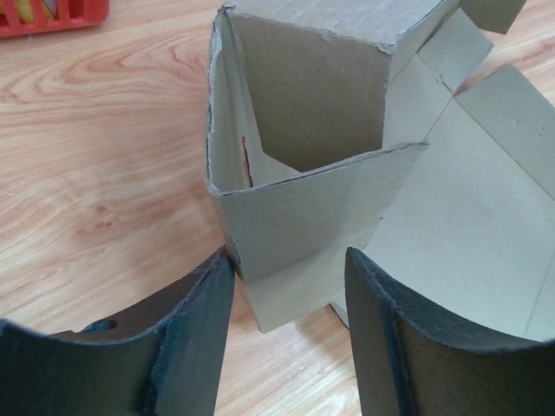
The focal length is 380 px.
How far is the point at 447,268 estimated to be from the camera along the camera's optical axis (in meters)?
0.32

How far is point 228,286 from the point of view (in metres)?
0.13

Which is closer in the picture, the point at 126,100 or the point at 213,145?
the point at 213,145

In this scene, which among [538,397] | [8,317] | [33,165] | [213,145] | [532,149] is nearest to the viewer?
[538,397]

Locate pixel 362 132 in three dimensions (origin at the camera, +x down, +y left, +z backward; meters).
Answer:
(-0.024, -0.027, -0.119)

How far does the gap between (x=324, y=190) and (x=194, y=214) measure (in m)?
0.17

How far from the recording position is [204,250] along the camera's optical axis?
262mm

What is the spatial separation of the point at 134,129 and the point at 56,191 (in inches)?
2.58

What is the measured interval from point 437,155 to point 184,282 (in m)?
0.31

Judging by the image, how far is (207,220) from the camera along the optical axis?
0.27 meters

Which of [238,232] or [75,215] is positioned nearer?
[238,232]

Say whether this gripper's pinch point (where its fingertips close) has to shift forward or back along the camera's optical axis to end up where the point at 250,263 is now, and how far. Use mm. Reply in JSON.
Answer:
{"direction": "back", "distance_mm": 20}

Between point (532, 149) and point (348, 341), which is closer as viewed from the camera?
point (348, 341)

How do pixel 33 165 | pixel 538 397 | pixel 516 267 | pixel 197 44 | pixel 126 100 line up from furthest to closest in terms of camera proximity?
pixel 516 267, pixel 197 44, pixel 126 100, pixel 33 165, pixel 538 397

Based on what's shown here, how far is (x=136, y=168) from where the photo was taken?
26.1 centimetres

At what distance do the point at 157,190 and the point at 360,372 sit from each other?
0.20 metres

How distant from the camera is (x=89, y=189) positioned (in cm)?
24.9

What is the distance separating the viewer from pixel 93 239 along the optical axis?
0.24 meters

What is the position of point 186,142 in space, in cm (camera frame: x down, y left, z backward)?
(-4.8, 6.6, -27.8)

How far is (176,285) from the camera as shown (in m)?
0.10

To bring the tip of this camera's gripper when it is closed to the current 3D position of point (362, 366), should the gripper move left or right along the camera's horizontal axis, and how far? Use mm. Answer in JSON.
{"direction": "right", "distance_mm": 20}

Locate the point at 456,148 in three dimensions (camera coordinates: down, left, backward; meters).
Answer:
(-0.058, -0.176, -0.361)

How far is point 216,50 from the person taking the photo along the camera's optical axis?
0.373 feet

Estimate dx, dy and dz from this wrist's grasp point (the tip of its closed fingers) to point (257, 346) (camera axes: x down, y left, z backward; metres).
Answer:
(0.076, 0.018, -0.108)

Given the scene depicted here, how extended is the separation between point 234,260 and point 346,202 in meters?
0.04

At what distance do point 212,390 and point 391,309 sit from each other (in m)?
0.06

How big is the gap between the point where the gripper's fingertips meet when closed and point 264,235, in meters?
0.04
